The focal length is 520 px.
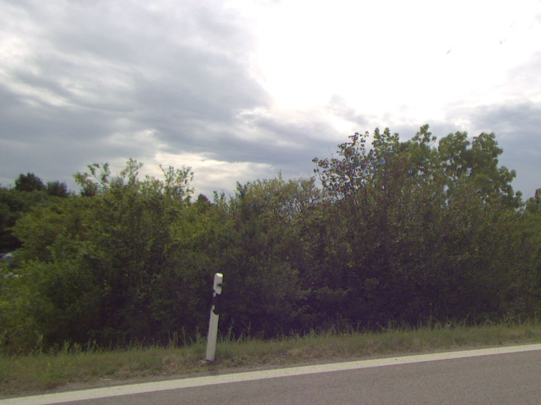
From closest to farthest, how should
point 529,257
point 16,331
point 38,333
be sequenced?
point 38,333, point 16,331, point 529,257

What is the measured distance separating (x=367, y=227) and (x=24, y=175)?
73.3 meters

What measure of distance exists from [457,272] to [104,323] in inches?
356

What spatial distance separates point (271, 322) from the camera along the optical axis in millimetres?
11642

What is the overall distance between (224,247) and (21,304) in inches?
174

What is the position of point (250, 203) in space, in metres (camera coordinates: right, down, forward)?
(-0.64, 0.05, 17.55)

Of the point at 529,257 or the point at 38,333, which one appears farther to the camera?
the point at 529,257

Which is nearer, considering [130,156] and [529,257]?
[130,156]

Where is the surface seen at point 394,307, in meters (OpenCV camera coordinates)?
(3.25, 2.65, 13.26)

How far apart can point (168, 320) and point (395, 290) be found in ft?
18.7

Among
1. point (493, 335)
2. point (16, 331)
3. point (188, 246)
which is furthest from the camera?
point (188, 246)

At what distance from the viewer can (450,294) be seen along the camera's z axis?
13449 mm

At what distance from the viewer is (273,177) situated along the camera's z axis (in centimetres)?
1760

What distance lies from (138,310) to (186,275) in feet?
5.03

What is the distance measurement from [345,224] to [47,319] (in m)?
7.48

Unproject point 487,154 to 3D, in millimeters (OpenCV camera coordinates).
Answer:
(9559, -2061, 22367)

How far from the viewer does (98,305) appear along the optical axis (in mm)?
12041

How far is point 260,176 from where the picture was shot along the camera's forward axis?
19.0 metres

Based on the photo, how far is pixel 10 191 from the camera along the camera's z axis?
213ft

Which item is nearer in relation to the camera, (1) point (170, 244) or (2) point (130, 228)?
(2) point (130, 228)

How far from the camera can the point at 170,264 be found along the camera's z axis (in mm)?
11504

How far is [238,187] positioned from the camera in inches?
671

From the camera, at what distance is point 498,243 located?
15221 millimetres
